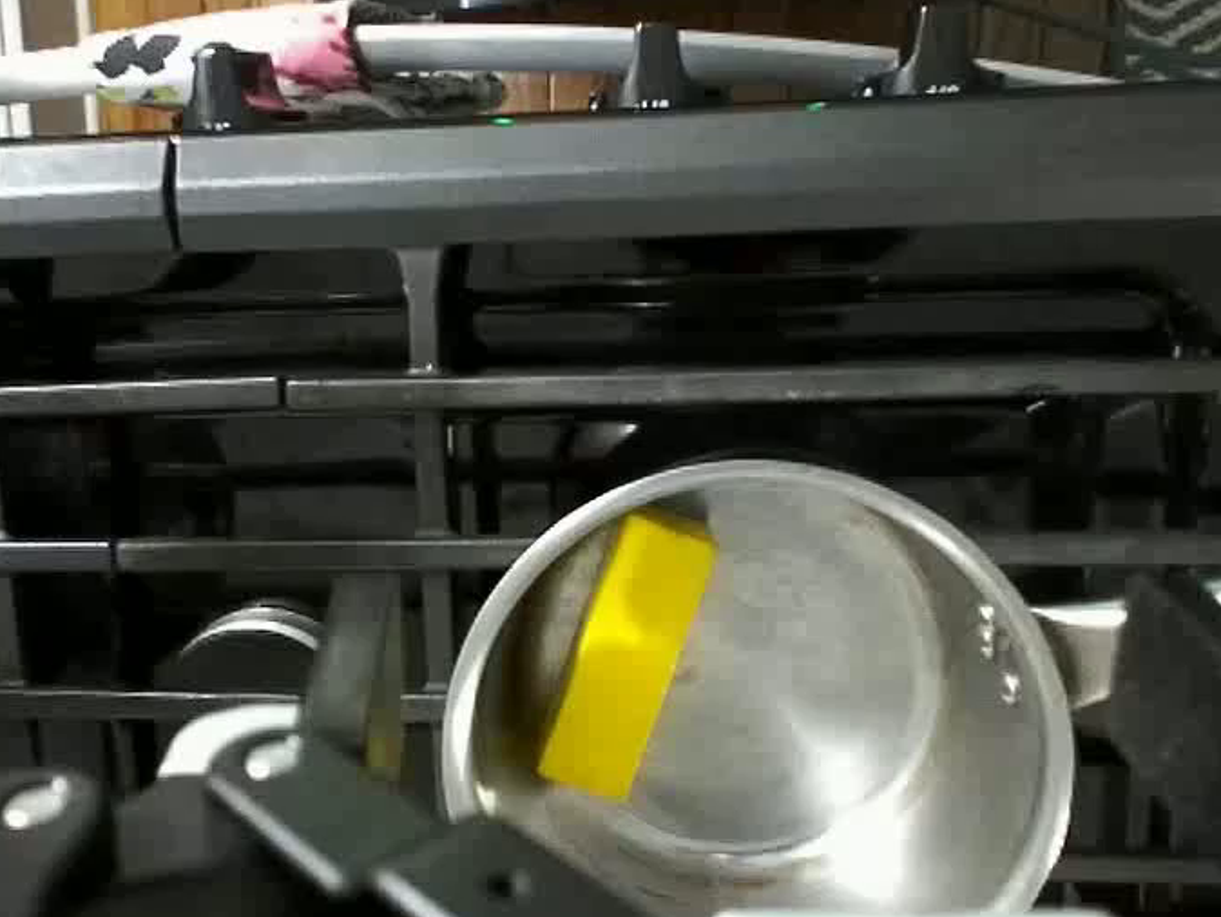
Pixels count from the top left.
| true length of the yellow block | 85 mm |
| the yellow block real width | 30 mm |
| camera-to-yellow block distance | 379 mm |
